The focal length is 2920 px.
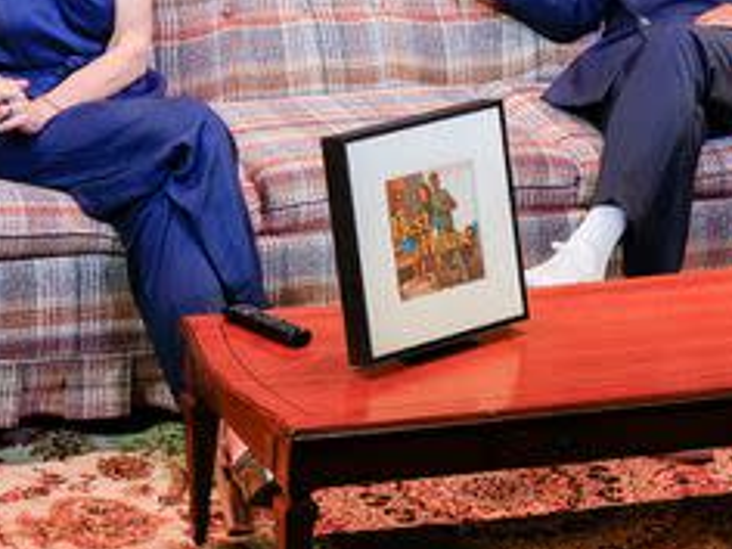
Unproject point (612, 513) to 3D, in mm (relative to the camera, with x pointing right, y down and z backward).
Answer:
(422, 409, -5077)

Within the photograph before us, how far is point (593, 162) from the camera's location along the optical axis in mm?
5629

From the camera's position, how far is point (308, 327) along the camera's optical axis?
4735mm

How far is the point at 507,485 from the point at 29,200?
0.98 metres

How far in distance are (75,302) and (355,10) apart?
1.11 metres

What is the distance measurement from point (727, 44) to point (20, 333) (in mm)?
1509

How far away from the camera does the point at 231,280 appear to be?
5.17 meters

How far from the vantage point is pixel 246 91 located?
234 inches

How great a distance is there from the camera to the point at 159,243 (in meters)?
5.15

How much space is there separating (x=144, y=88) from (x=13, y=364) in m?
0.62

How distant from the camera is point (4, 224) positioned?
5.14 meters

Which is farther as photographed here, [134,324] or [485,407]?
[134,324]

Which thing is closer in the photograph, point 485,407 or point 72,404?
point 485,407

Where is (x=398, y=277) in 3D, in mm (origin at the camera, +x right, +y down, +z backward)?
(50, 5, -4549)

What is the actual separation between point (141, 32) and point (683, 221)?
42.4 inches

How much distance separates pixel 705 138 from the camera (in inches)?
225

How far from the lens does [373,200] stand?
452 cm

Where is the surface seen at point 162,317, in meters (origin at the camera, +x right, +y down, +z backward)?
(-0.36, 0.08, -5.14)

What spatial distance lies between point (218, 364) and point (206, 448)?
0.86ft

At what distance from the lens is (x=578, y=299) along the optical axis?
495 centimetres
